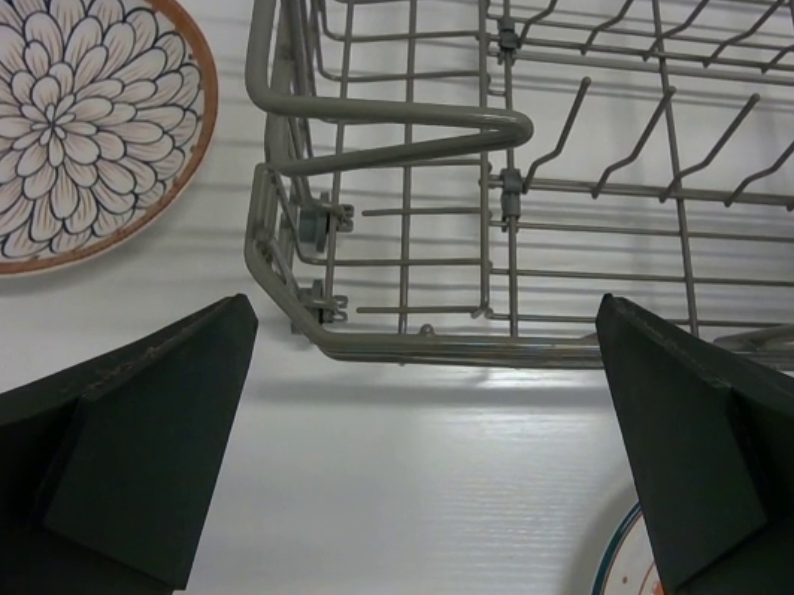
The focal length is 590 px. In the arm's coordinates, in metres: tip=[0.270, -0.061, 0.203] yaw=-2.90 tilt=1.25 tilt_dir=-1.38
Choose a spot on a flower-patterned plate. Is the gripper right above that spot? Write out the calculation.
Flower-patterned plate: at (93, 76)
Spot straight below the gripper: (401, 356)
Offset right in the picture ≈ -0.193 m
Offset up in the picture ≈ 0.198 m
Picture right, in the arm's axes = (cos(yaw), sin(yaw)) = (cos(-2.90), sin(-2.90)) = (-0.971, -0.239)
Picture up, in the arm's axes = (-sin(yaw), cos(yaw)) = (0.239, -0.971)
Move = offset right × picture right + offset up × picture up = -0.193 × (-0.971, -0.239) + 0.198 × (0.239, -0.971) = (0.235, -0.146) m
New position = tip + move = (0.270, -0.061) + (0.235, -0.146) = (0.505, -0.207) m
Distance to move = √(0.235² + (-0.146)²) = 0.277 m
Lined up (within 0.02 m)? 0.277 ≥ 0.02, so no
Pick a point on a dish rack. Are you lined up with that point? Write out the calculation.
Dish rack: at (544, 96)
Spot straight below the gripper: (401, 356)
Offset right in the picture ≈ 0.105 m
Offset up in the picture ≈ 0.204 m
Picture right, in the arm's axes = (cos(yaw), sin(yaw)) = (cos(-2.90), sin(-2.90)) = (-0.971, -0.239)
Picture up, in the arm's axes = (-sin(yaw), cos(yaw)) = (0.239, -0.971)
Move = offset right × picture right + offset up × picture up = 0.105 × (-0.971, -0.239) + 0.204 × (0.239, -0.971) = (-0.053, -0.223) m
New position = tip + move = (0.270, -0.061) + (-0.053, -0.223) = (0.217, -0.284) m
Distance to move = √((-0.053)² + (-0.223)²) = 0.229 m
Lined up (within 0.02 m)? 0.229 ≥ 0.02, so no
